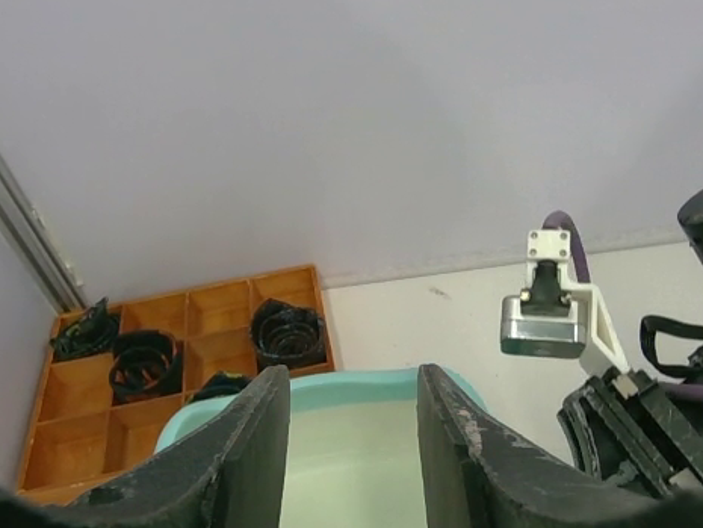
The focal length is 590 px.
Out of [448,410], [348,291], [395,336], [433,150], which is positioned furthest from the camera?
[348,291]

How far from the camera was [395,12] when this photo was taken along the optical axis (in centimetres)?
58.2

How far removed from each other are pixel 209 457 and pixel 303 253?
0.696 metres

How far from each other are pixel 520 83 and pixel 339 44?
20.0cm

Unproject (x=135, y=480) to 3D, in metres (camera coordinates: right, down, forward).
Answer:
(-0.029, 0.029, 0.079)

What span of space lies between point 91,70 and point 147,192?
151 millimetres

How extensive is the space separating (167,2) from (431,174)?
0.335 meters

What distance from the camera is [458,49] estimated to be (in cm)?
61.1

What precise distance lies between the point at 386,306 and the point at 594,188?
0.998 ft

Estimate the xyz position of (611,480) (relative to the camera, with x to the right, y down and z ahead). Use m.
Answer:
(0.109, 0.090, 0.238)

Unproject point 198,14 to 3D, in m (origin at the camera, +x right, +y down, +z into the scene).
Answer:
(-0.144, -0.234, 0.570)

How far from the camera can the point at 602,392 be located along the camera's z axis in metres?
0.246

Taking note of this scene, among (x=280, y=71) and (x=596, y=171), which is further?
(x=596, y=171)

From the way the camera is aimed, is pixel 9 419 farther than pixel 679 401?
Yes

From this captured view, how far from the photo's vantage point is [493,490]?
0.232ft

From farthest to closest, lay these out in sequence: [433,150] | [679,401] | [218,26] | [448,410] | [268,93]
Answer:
[433,150], [268,93], [218,26], [679,401], [448,410]

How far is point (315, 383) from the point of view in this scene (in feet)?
1.670

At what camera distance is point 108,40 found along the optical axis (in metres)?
0.579

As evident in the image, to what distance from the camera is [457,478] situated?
3.35 inches

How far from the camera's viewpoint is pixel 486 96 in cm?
64.9

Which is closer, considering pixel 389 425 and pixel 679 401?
pixel 679 401

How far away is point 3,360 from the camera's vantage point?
645 millimetres

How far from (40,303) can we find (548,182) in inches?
25.50
